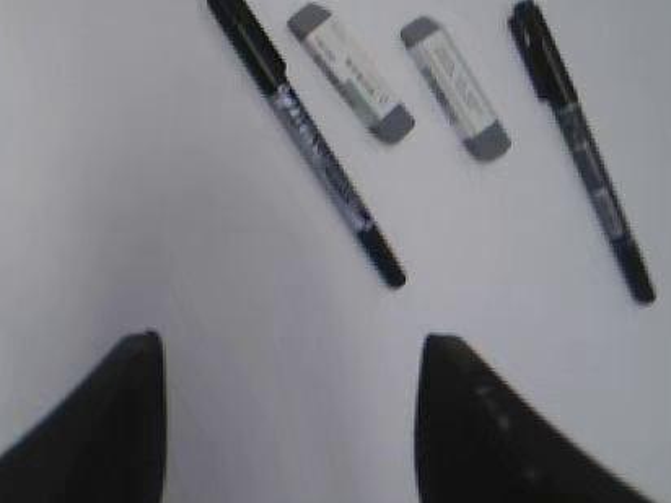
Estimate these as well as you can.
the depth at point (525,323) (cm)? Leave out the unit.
35.2
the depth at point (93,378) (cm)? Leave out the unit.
10.0
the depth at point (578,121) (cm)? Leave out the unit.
35.2
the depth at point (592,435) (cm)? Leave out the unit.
36.3
